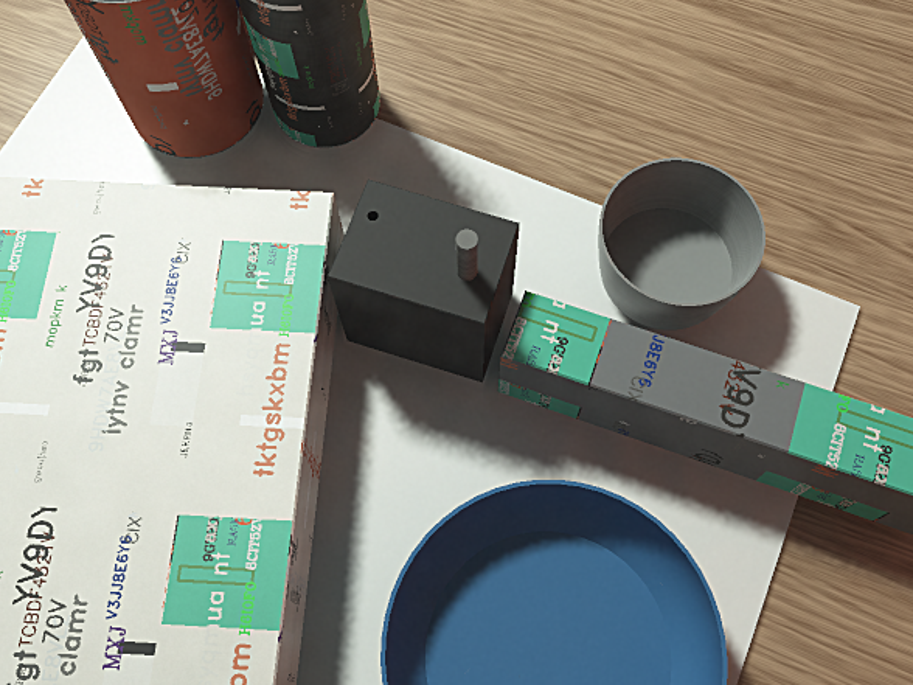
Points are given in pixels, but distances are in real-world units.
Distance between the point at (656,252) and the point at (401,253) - 14cm
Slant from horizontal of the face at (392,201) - 0 deg
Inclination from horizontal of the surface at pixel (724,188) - 85 deg
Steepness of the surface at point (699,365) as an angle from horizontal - 0 deg
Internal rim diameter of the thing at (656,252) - 7cm
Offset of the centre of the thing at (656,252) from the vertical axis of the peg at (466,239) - 10cm
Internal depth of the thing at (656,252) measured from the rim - 4cm
